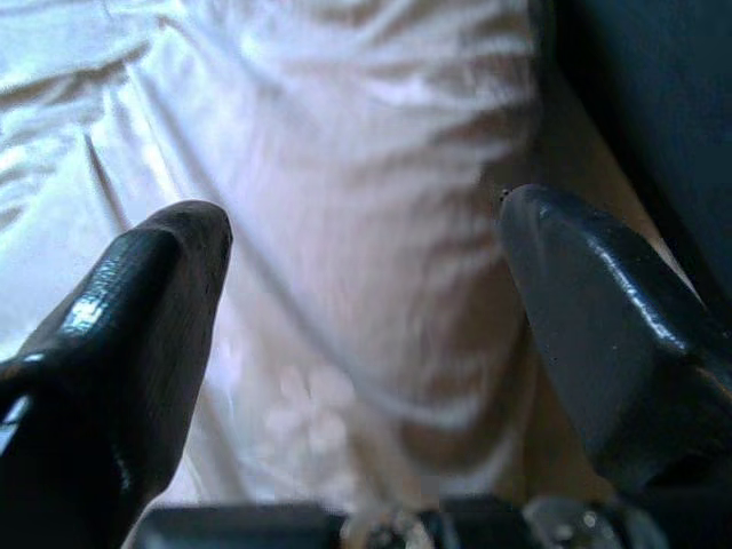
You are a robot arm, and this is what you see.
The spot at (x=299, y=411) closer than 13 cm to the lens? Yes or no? No
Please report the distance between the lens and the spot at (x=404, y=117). About 27.9 cm
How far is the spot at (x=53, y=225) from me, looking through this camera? About 29.6 cm
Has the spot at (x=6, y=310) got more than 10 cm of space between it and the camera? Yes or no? Yes
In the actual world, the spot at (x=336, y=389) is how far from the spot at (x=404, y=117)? About 16.8 cm
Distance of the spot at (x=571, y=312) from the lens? About 7.3 cm
